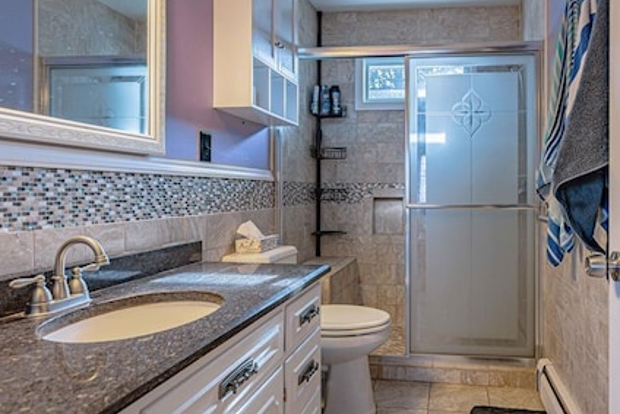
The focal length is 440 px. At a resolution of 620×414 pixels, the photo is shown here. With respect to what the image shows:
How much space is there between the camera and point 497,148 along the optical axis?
8.37 feet

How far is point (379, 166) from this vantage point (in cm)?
358

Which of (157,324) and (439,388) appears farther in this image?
(439,388)

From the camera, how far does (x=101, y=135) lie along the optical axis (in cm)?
138

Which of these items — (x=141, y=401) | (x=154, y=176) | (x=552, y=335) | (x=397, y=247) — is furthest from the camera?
(x=397, y=247)

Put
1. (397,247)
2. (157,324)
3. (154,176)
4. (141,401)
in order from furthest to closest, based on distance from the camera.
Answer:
(397,247) > (154,176) > (157,324) > (141,401)

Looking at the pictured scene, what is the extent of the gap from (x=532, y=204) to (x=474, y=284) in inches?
24.2

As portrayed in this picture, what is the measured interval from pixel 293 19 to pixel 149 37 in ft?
3.79

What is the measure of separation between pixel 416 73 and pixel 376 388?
75.9 inches

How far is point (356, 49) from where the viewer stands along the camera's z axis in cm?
276

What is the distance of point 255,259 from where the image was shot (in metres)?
2.06

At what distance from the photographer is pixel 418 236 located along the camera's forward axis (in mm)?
2752

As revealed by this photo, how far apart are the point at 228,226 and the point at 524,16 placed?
8.70 ft

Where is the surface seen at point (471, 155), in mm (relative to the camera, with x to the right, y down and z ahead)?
(1009, -319, 2606)

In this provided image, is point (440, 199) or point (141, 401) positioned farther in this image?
point (440, 199)

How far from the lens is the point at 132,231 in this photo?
1.54 m

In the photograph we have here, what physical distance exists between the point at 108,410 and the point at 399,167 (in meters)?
3.11

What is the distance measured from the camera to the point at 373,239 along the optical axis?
3.60m

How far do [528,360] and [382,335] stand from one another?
1.06 metres

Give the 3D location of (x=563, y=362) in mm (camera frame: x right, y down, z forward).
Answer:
(1212, 741, 1956)

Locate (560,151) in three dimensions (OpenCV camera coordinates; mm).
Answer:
(700, -155, 1136)

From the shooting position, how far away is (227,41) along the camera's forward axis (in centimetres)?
202
